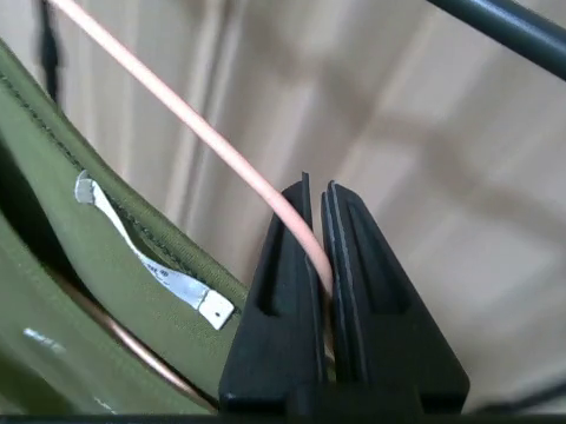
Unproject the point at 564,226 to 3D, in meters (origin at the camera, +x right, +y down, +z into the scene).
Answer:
(0.338, 0.018, 0.448)

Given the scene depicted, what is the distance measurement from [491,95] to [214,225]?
55.9cm

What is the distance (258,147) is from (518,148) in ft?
1.175

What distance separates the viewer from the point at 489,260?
526 millimetres

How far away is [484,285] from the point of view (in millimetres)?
555

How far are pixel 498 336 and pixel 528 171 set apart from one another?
30.2cm

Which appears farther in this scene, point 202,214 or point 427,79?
point 202,214

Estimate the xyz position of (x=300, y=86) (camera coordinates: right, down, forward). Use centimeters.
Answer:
(2.4, -16.7, 51.0)

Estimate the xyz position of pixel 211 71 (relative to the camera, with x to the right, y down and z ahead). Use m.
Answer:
(-0.101, -0.202, 0.552)

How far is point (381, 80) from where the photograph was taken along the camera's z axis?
0.452m

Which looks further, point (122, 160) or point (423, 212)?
point (122, 160)

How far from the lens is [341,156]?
0.546m

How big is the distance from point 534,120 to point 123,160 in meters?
0.720

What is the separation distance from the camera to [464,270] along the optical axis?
22.02 inches

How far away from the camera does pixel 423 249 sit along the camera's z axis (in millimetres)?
571

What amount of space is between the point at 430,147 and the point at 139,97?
0.486 meters

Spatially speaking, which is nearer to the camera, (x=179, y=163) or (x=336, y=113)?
(x=336, y=113)

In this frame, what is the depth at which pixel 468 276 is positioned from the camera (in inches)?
22.07

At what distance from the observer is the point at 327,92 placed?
19.55 inches

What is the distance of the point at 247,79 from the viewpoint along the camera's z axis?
0.540 metres

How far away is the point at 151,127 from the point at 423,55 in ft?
1.585
